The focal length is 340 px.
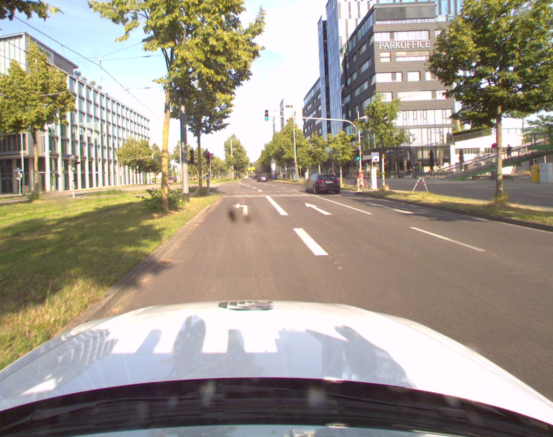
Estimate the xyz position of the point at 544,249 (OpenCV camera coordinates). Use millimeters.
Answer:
(5071, 529, 7146)

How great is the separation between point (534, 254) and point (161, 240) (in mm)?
6910

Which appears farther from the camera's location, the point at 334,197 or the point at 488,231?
the point at 334,197

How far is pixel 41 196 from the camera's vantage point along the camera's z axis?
20.6m

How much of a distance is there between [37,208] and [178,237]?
551 inches

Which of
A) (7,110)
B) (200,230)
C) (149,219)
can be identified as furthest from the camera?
(7,110)

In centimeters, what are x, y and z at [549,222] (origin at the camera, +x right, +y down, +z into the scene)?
(684, 3, 939)

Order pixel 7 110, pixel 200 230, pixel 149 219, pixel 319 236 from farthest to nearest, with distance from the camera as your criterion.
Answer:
1. pixel 7 110
2. pixel 149 219
3. pixel 200 230
4. pixel 319 236

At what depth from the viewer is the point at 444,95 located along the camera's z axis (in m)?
13.4

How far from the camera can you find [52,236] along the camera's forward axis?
8.06 m

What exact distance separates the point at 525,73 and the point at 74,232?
15.0 meters

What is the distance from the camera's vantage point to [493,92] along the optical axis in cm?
1249

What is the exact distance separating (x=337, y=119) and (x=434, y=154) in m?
39.0

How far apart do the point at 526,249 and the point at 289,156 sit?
50.3 m

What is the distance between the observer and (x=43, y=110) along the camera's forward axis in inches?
719

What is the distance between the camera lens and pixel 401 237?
813cm

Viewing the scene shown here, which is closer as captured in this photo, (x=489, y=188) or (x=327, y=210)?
(x=327, y=210)

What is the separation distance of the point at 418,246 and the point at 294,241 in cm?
247

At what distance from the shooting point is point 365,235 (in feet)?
27.6

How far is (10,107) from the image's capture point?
18172mm

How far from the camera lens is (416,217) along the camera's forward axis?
11.6m

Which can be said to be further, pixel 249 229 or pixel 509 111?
pixel 509 111

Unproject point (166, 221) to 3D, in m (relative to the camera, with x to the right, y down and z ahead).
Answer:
(-3.26, 0.08, 9.70)
